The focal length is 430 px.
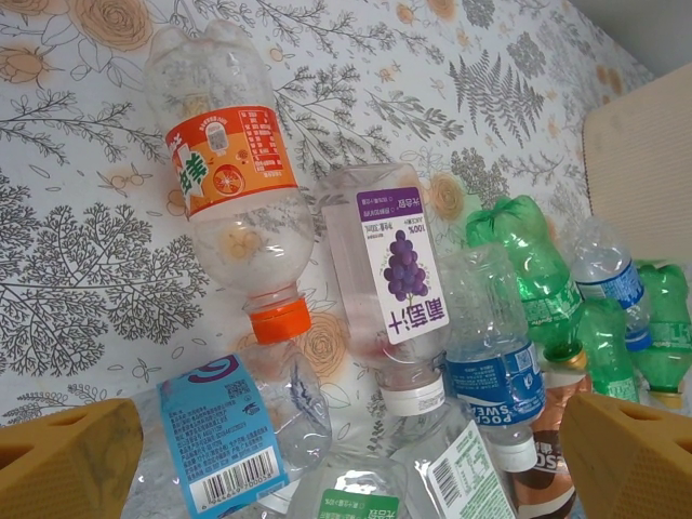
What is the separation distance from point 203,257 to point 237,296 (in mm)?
46

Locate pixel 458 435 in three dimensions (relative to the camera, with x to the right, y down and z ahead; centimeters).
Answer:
(7.5, 11.2, 27.0)

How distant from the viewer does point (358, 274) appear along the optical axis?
259 mm

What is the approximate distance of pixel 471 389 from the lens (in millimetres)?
291

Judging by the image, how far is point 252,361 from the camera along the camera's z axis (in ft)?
0.63

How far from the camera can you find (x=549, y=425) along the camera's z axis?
1.044 feet

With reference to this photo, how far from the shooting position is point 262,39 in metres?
0.28

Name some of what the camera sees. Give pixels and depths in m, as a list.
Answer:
- grape-label bottle [402, 270]: 0.265 m
- orange-capped bottle [233, 184]: 0.194 m

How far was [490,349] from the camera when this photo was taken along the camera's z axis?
0.28m

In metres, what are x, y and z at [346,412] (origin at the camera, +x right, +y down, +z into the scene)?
(0.003, 0.099, 0.276)

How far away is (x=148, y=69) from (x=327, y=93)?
13.3 cm

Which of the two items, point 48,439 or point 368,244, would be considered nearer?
point 48,439

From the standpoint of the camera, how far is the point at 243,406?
167 mm

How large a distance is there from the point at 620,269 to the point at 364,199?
0.30 meters

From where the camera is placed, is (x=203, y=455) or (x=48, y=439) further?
(x=203, y=455)

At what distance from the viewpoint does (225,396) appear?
0.17m

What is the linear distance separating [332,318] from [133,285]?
0.12 metres

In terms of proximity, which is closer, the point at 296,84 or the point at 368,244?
the point at 368,244
